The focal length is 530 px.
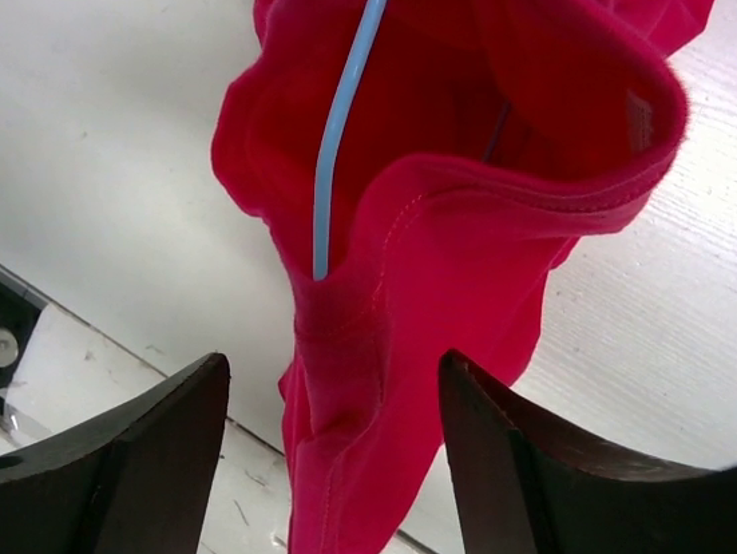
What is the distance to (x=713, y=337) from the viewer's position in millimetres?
289

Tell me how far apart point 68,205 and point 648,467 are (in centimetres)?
39.3

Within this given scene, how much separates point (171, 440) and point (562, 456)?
0.071 m

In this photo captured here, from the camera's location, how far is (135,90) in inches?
13.79

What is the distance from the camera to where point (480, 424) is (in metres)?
0.103

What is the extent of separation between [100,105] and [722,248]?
0.392 meters

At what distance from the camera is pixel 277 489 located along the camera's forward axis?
34.4 centimetres

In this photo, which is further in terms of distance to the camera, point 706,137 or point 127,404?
point 706,137

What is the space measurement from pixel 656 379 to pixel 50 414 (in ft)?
1.330

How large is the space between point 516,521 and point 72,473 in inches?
2.55

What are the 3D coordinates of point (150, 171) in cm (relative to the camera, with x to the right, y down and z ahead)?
(-14.6, -7.0, 35.1)

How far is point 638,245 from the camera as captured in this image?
29.5 centimetres

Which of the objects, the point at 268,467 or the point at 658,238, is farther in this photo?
the point at 268,467

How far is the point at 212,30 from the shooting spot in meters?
0.337

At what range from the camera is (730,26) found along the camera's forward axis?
0.919 ft

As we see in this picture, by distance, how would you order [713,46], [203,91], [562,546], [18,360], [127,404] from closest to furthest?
[562,546] → [127,404] → [713,46] → [203,91] → [18,360]

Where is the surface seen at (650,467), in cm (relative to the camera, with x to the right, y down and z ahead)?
(3.7, 2.5, 7.0)

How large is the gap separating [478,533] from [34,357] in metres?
0.381

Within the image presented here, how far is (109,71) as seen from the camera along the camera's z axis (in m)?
0.353

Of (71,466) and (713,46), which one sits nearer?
(71,466)

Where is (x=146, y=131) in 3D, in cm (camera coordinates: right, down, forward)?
(-14.9, -9.7, 35.0)

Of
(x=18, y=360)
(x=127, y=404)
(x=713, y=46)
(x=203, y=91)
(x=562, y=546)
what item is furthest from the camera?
(x=18, y=360)

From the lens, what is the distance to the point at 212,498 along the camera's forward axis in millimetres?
354
